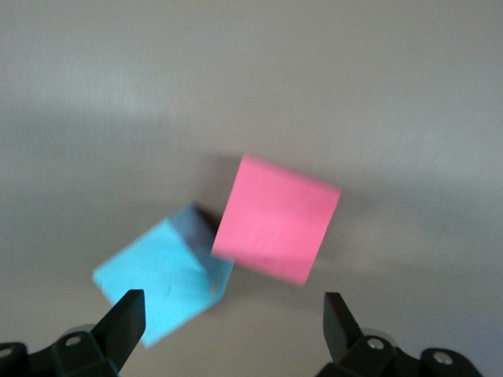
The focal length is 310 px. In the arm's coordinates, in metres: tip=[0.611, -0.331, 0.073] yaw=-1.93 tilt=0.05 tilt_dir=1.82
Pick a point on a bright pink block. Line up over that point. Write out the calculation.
Bright pink block: pixel (280, 210)
Going straight down, the gripper lands at: (244, 258)
Offset right in the image ≈ 0.025 m
Offset up in the image ≈ 0.050 m
Image right, in the arm's axes = (cos(yaw), sin(yaw)) = (cos(-1.93), sin(-1.93)) = (-0.352, -0.936)
Image up, in the arm's axes = (-sin(yaw), cos(yaw)) = (0.936, -0.352)
Move = offset right × image right + offset up × image up = 0.025 × (-0.352, -0.936) + 0.050 × (0.936, -0.352) = (0.038, -0.041) m
Goal = tip + move = (0.611, -0.331) + (0.038, -0.041) = (0.649, -0.372) m
Length of the move = √(0.038² + (-0.041)²) = 0.056 m
Lined up already (within 0.02 m)? 0.056 ≥ 0.02, so no
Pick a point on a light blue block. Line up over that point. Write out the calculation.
Light blue block: pixel (168, 263)
Going straight down, the gripper lands at: (244, 258)
Offset right in the image ≈ -0.042 m
Offset up in the image ≈ 0.017 m
Image right, in the arm's axes = (cos(yaw), sin(yaw)) = (cos(-1.93), sin(-1.93)) = (-0.352, -0.936)
Image up, in the arm's axes = (-sin(yaw), cos(yaw)) = (0.936, -0.352)
Move = offset right × image right + offset up × image up = -0.042 × (-0.352, -0.936) + 0.017 × (0.936, -0.352) = (0.031, 0.033) m
Goal = tip + move = (0.611, -0.331) + (0.031, 0.033) = (0.642, -0.298) m
Length of the move = √(0.031² + 0.033²) = 0.045 m
Lined up already (within 0.02 m)? 0.045 ≥ 0.02, so no
